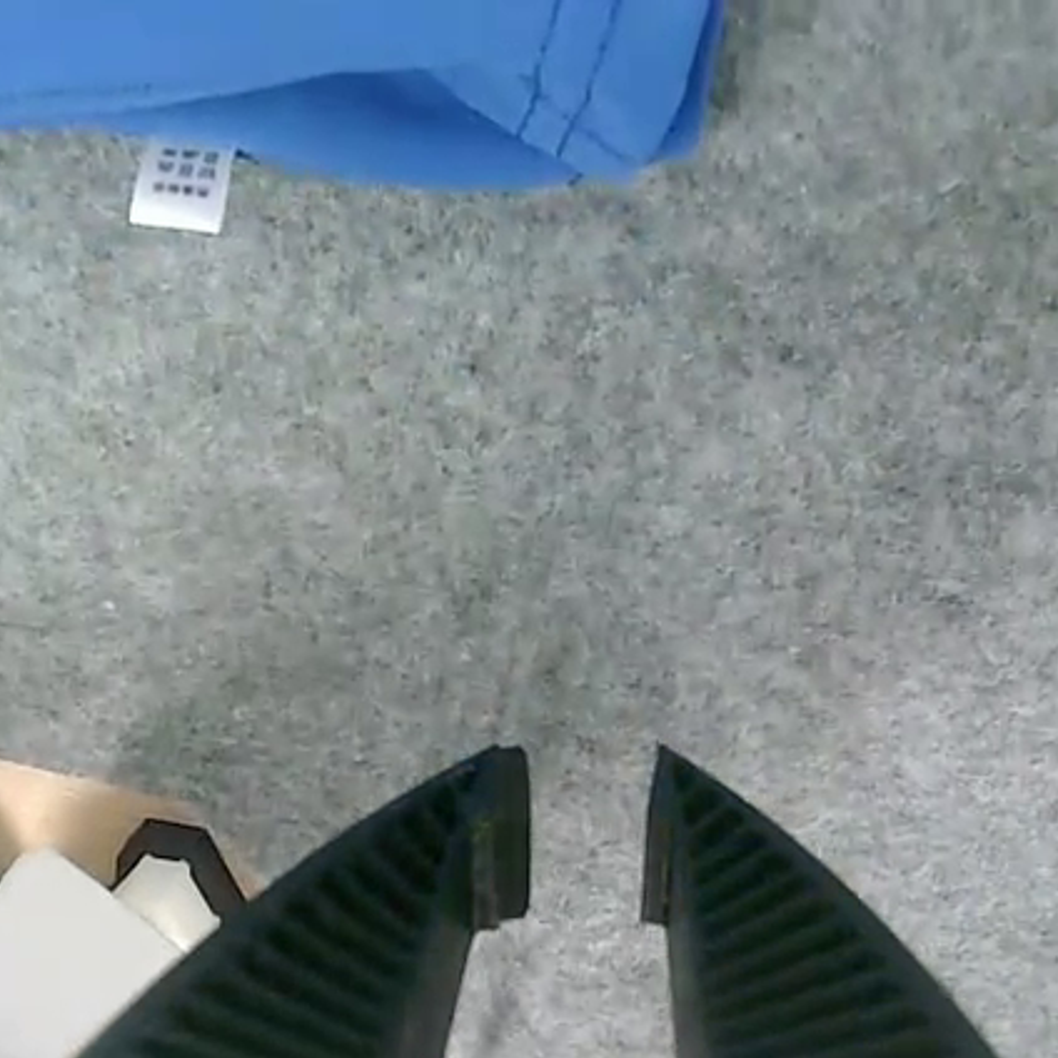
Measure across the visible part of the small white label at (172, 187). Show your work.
True size ≈ 1.6 cm
Edges: (132, 183), (224, 193)
Apparent size = √((224 - 132)² + (193 - 183)²) = 93 px
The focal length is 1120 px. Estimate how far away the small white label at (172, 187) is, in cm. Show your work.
Depth = focal length · true size / apparent size = 1120 · 1.6 / 93 = 19.3 cm
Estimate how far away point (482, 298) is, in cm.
20.2
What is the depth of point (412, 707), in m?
0.235
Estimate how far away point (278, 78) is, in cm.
15.3
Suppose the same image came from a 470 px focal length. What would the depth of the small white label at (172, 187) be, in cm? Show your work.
Depth = focal length · true size / apparent size = 470 · 1.6 / 93 = 8.1 cm
